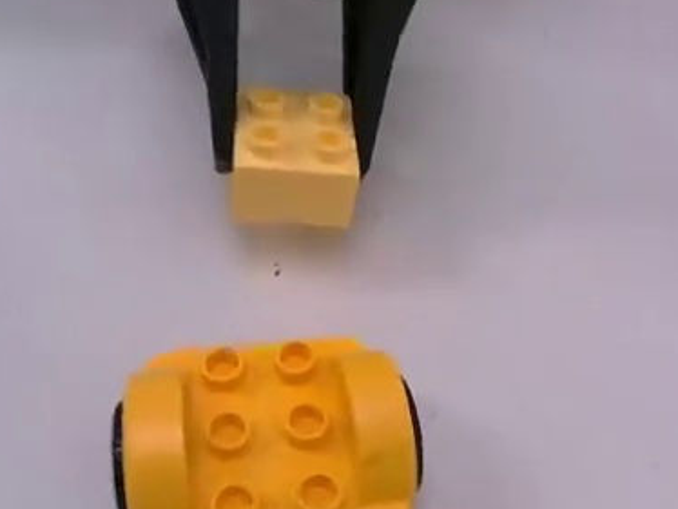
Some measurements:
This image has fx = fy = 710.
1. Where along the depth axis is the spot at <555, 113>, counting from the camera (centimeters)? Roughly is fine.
26
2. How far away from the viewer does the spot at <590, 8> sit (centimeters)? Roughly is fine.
32
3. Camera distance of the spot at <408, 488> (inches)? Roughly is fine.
5
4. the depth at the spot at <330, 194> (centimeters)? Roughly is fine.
19
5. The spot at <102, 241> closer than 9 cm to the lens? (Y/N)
N
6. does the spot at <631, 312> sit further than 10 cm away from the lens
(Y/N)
Y
